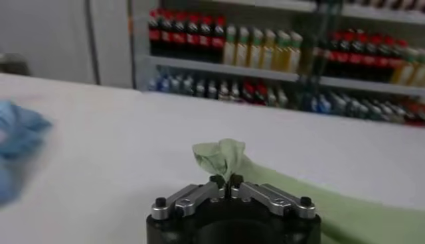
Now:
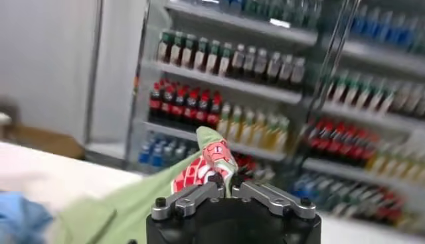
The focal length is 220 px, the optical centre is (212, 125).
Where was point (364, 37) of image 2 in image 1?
out of view
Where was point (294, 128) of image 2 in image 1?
[308, 44]
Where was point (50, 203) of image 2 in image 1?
[49, 116]
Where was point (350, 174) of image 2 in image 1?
[374, 87]
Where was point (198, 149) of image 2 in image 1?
[207, 80]
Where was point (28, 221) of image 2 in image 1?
[21, 121]
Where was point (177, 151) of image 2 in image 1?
[185, 83]
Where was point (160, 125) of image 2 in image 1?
[164, 57]
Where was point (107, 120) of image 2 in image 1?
[114, 65]
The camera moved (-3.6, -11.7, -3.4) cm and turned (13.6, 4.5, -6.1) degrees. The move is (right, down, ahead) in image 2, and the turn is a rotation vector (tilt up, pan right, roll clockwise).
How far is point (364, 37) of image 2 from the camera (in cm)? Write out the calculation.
Same point in image 1: out of view, so can't triangulate
Estimated depth ~ 123.6 cm
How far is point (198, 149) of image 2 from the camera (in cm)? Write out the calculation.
Same point in image 1: (207, 80)
Lens distortion: small
With the camera's turn undone = (207, 80) rotated by (-13.6, -4.5, 6.1) degrees = (192, 132)
Disparity in y = 132 - 149 = -17 px
Pixels from centre = 132 - 125 = 7 px
Depth = (focal length * move down - pixels from centre * move ahead) / disparity = (220 * (-11.7) - 7 * (-3.4)) / (-17) = (-2574 - (-23.8)) / (-17) = -2550.2 / (-17) = 150.0 cm
